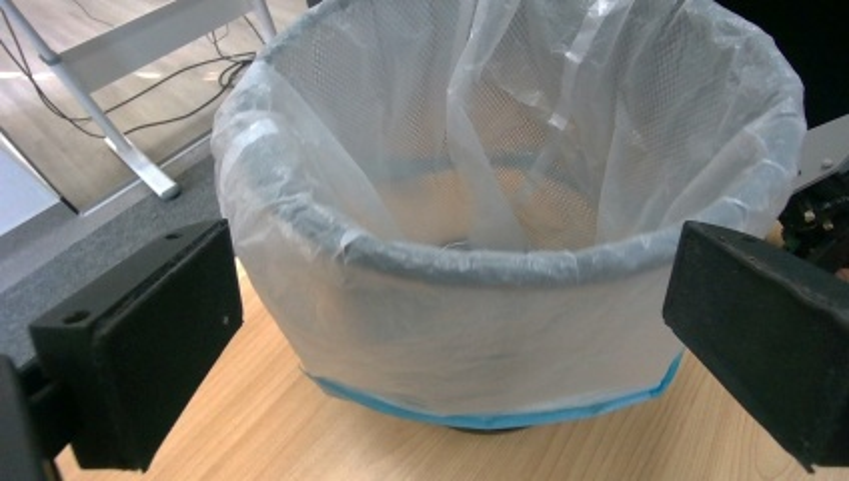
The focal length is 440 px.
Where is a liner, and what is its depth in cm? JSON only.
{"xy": [471, 331], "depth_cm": 15.1}
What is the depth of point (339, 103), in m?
0.267
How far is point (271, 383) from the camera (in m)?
0.393
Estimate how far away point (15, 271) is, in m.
1.354
